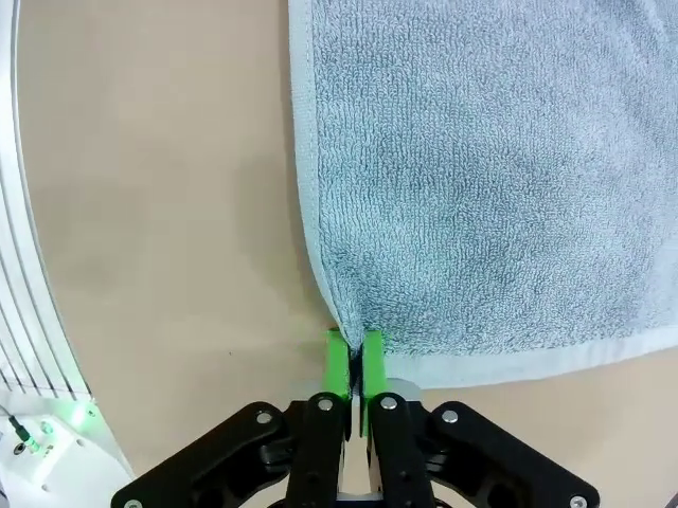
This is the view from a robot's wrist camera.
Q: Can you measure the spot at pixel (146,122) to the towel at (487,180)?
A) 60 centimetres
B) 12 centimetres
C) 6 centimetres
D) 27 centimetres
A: B
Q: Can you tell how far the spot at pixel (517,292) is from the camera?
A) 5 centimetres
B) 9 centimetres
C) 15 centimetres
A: C
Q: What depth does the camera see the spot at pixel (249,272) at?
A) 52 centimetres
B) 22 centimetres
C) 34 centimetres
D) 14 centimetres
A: D
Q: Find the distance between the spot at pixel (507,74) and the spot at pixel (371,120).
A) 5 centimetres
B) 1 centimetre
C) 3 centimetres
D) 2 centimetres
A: A
